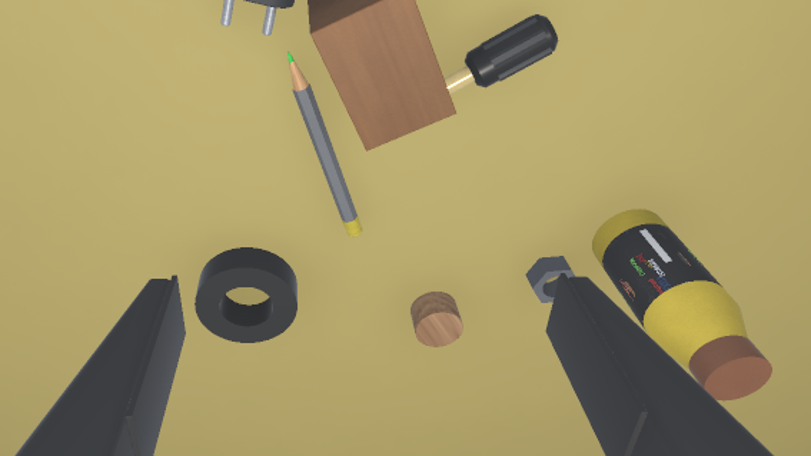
left or right of the jaws: the roll of tape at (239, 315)

left

left or right of the jaws: the bottle

right

left or right of the jaws: the cylinder

right

left or right of the jaws: the spot at (650, 278)

right

